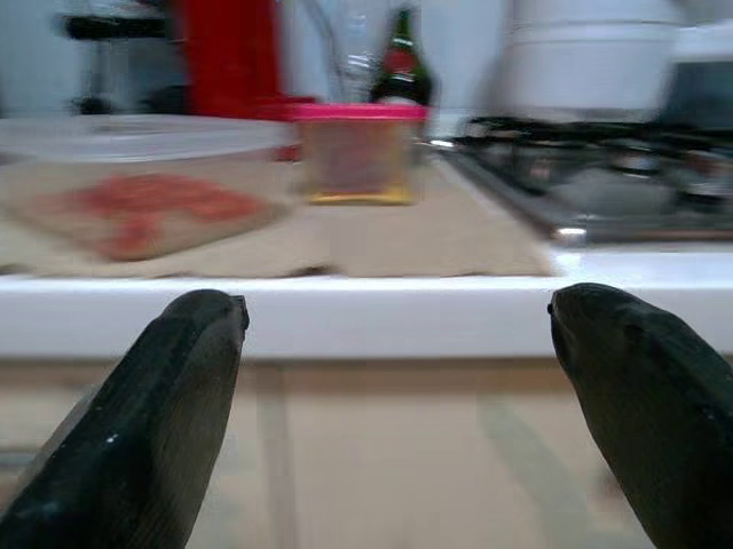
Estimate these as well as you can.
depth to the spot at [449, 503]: 26.8 centimeters
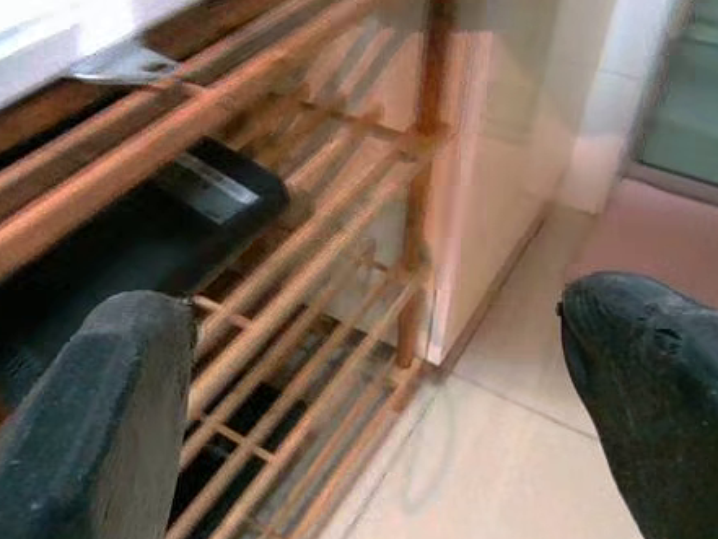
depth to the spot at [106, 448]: 6.2 centimeters
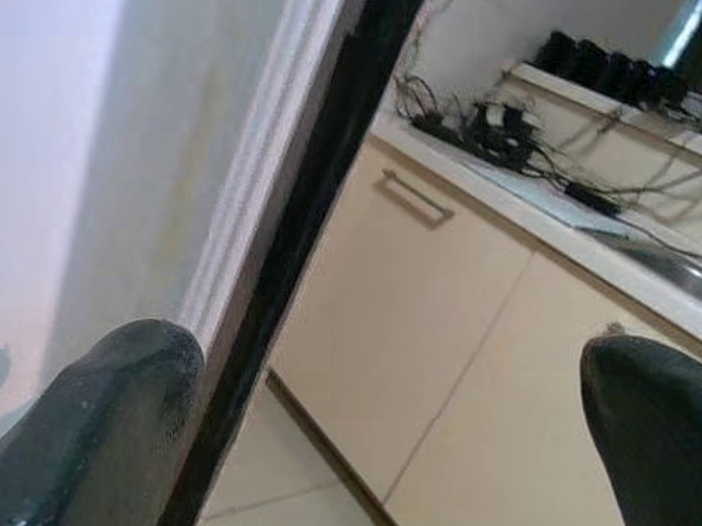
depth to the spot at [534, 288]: 93.6 centimeters
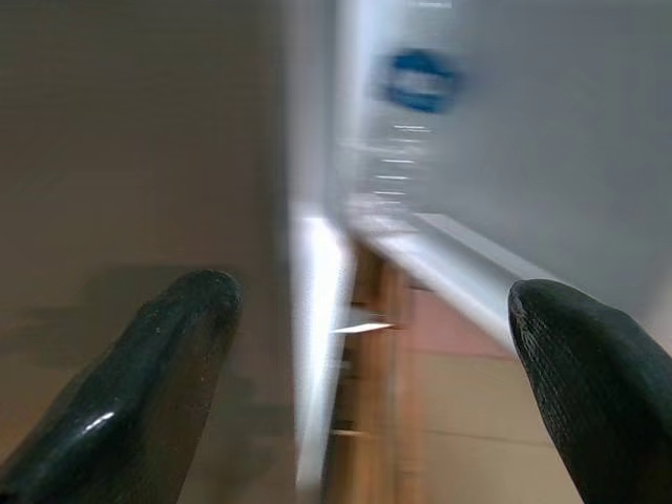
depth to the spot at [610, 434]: 6.5 centimeters
